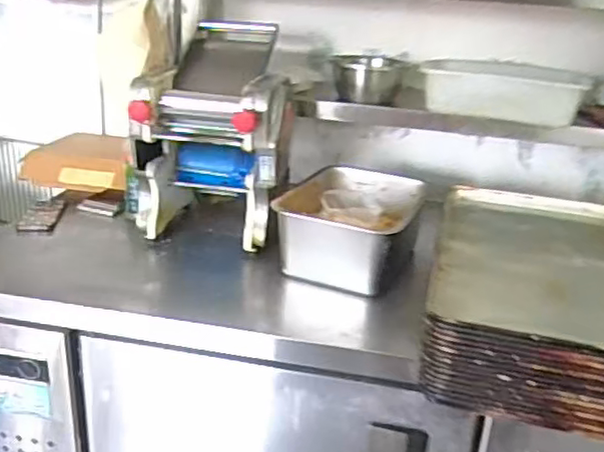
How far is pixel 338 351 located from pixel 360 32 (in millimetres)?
911

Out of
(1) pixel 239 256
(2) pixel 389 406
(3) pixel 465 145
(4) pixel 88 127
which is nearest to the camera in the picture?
(2) pixel 389 406

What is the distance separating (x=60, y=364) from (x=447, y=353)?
2.595 ft

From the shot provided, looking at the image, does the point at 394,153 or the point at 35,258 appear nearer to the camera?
the point at 35,258

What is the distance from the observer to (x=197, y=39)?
1.55 meters

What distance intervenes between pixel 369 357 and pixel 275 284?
12.81 inches

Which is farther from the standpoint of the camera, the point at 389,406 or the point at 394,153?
the point at 394,153

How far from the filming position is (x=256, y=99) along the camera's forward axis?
1.24m

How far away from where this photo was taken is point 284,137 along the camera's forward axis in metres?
1.38

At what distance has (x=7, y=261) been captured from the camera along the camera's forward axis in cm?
142.3

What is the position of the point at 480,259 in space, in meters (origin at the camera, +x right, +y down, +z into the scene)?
(0.356, 0.067, 1.272)

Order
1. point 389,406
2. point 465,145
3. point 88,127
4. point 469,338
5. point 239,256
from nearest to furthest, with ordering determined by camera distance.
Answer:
point 469,338 < point 389,406 < point 239,256 < point 465,145 < point 88,127

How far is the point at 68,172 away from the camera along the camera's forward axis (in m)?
1.62

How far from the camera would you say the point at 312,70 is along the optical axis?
1.77 meters

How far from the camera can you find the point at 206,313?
1.43 meters

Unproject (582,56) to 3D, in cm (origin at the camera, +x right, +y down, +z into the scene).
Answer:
(68.9, -41.7, 156.5)

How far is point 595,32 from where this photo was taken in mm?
1531

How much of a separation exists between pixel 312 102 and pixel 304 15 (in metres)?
0.26

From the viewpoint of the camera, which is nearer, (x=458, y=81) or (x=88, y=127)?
(x=458, y=81)

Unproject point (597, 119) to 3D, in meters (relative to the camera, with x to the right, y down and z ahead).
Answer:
(0.650, -0.235, 1.402)

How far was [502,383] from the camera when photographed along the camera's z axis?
895 millimetres

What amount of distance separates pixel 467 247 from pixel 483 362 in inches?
17.94

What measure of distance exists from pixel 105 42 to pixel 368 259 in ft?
3.54
